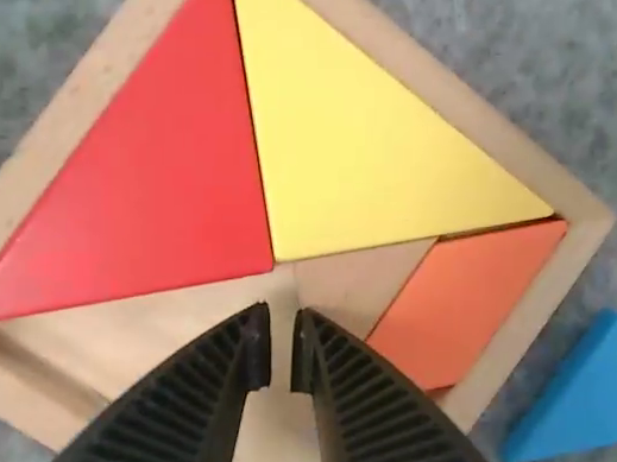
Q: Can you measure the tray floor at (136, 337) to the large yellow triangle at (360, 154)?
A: 67 mm
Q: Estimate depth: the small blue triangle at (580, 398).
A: 141 mm
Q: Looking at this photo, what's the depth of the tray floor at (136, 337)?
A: 125 mm
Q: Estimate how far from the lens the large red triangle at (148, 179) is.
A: 116 mm
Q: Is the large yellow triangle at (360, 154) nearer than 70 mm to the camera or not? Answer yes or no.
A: No
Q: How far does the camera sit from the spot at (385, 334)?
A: 128 mm
